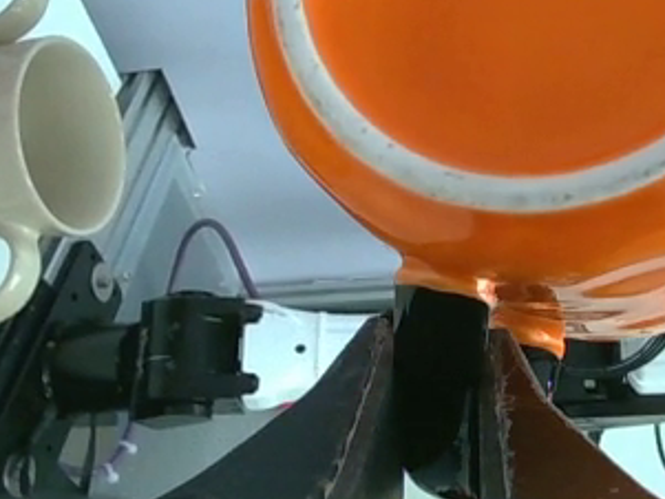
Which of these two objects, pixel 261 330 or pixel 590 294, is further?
pixel 261 330

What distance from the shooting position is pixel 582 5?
10.6cm

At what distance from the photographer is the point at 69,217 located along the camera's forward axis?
0.437m

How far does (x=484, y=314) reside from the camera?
4.95 inches

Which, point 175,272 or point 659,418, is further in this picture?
point 175,272

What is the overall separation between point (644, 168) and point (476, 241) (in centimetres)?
2.2

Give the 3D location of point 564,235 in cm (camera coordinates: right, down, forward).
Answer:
(2.8, -0.2, 10.3)

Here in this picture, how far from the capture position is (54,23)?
66.7 cm

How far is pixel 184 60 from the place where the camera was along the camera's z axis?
805mm

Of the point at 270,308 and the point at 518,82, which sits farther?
the point at 270,308

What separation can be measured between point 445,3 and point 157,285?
28.17 inches

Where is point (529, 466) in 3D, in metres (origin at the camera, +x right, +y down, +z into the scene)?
(0.019, 0.021, 0.083)

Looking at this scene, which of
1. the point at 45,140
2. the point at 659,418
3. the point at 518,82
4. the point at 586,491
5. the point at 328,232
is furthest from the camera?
the point at 328,232

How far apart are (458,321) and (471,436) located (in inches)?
0.69

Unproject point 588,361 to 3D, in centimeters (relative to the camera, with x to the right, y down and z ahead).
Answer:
(16.9, 7.4, 55.6)

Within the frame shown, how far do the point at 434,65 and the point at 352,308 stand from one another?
86.2 centimetres

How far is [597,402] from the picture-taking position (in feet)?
1.817

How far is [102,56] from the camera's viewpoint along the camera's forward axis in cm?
74.4

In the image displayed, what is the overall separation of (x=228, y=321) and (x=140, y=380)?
2.87 inches

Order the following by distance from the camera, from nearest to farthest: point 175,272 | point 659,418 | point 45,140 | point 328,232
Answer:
1. point 45,140
2. point 659,418
3. point 175,272
4. point 328,232

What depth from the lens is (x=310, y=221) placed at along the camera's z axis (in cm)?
93.3

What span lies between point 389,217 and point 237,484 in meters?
0.041

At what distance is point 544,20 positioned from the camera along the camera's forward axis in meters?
0.108
